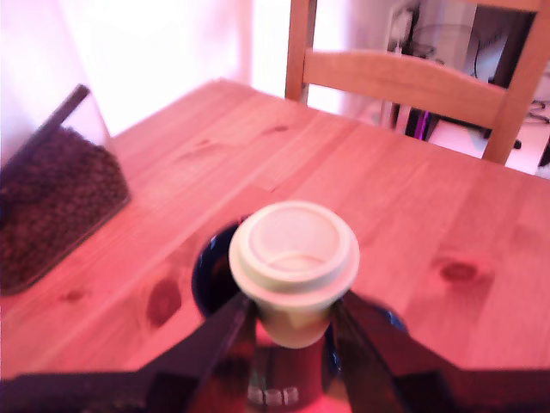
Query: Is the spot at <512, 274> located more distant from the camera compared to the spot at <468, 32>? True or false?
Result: False
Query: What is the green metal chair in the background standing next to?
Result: The chair in the background is wooden rather than green metal, and it stands next to the table.
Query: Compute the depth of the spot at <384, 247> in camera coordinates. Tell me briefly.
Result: In this image, the depth of the spot at <384, 247> is roughly 32.5 cm.
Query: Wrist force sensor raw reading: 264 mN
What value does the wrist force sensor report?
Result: The wrist force sensor reports 264 mN.
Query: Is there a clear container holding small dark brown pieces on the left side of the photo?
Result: Yes, a clear container of small dark brown pieces is on the left.
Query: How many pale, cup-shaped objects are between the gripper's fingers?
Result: Just one.
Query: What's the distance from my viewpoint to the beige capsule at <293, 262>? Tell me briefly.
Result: The camera is separated from the beige capsule at <293, 262> by 10.2 cm.
